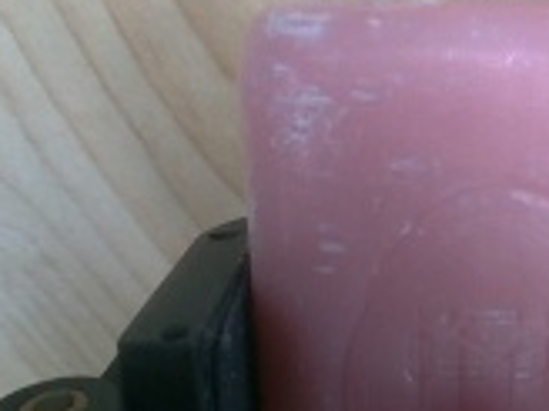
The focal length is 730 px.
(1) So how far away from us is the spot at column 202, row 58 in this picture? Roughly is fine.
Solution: About 17 centimetres
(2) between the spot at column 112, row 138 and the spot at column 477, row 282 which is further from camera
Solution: The spot at column 112, row 138
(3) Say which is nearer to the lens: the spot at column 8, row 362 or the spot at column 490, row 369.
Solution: The spot at column 490, row 369
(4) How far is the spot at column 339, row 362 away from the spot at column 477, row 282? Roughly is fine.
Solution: About 2 centimetres
